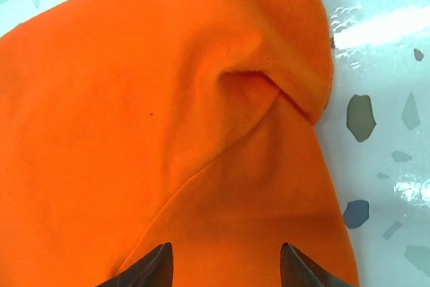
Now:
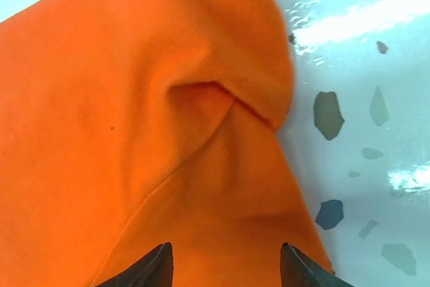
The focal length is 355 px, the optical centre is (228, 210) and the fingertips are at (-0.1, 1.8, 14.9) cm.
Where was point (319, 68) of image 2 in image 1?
[355, 72]
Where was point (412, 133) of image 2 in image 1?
out of view
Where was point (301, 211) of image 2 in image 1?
[331, 209]
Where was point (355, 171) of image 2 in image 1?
[384, 173]
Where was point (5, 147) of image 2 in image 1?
[46, 129]
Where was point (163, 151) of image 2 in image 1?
[206, 137]
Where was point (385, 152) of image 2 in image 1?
[414, 156]
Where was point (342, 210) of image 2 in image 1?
[368, 210]
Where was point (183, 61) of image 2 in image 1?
[234, 50]
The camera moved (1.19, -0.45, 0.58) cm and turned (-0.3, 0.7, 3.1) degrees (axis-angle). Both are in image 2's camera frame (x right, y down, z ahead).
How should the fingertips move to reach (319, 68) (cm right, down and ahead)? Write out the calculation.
In image 1: (355, 72)
Lens distortion: small
With the camera's turn undone = (355, 72) rotated by (0.3, -0.7, -3.1) degrees = (343, 64)
Shift in x = 343 - 319 = 24 px
Pixels from centre = 343 - 228 = 115 px
Depth = (focal length * move right - pixels from centre * move ahead) / shift = (355 * 1.19 - 115 * 0.58) / 24 = (422.45 - 66.7) / 24 = 355.75 / 24 = 14.8 cm
Right of the camera = (x - centre x) * depth / focal length = (319 - 228) * 14.8 / 355 = 3.8 cm
Down from the camera = (y - centre y) * depth / focal length = (68 - 210) * 14.8 / 355 = -5.9 cm
Offset = (right, down, depth) - fingertips = (3.8, -5.9, 14.8) - (-0.1, 1.8, 14.9) = (3.9, -7.7, -0.1) cm
Is that point where the fingertips would close? no
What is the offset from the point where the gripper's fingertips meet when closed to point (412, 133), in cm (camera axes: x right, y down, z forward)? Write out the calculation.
In image 1: out of view, so can't triangulate
Depth ~ 14.4 cm
Right of the camera = (x - centre x) * depth / focal length = (412 - 228) * 14.4 / 355 = 7.5 cm
Down from the camera = (y - centre y) * depth / focal length = (133 - 210) * 14.4 / 355 = -3.1 cm
Offset = (right, down, depth) - fingertips = (7.5, -3.1, 14.4) - (-0.1, 1.8, 14.9) = (7.6, -4.9, -0.5) cm
Is that point where the fingertips would close? no
